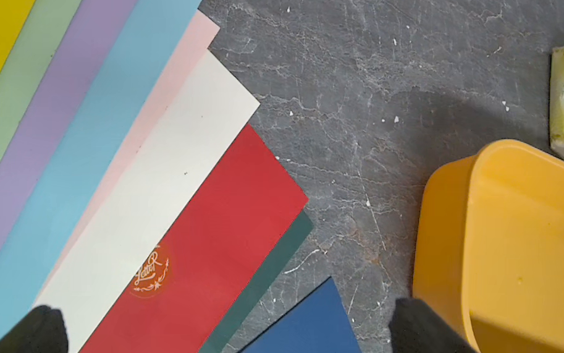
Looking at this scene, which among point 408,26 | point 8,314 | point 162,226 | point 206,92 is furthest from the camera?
point 408,26

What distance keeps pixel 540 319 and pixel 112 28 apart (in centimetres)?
42.0

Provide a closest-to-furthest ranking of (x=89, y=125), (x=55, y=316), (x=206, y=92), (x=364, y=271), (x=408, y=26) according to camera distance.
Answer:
(x=55, y=316) → (x=89, y=125) → (x=206, y=92) → (x=364, y=271) → (x=408, y=26)

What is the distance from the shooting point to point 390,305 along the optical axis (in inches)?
13.84

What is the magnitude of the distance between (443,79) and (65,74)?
346 mm

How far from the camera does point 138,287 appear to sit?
241 millimetres

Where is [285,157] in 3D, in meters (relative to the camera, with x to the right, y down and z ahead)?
(0.001, -0.015, 0.308)

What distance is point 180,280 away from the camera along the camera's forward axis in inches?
10.05

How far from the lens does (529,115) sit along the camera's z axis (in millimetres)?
493

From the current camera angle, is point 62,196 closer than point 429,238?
Yes

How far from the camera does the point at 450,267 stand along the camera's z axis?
1.041 ft

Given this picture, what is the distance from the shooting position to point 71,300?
0.721ft

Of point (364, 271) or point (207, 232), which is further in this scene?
point (364, 271)

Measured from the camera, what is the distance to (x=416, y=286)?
35.3 centimetres

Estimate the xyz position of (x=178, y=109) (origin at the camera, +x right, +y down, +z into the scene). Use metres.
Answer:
(-0.069, -0.042, 0.262)

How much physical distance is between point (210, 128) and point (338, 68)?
0.129 metres

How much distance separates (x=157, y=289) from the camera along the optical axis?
24.7 cm

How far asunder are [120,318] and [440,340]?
0.191m

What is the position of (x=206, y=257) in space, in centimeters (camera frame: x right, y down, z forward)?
(-4.8, 4.5, 26.5)

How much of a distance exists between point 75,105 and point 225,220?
115 mm

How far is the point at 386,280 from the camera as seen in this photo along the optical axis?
351 mm

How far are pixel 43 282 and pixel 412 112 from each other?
0.315 meters

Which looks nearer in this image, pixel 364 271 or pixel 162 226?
pixel 162 226
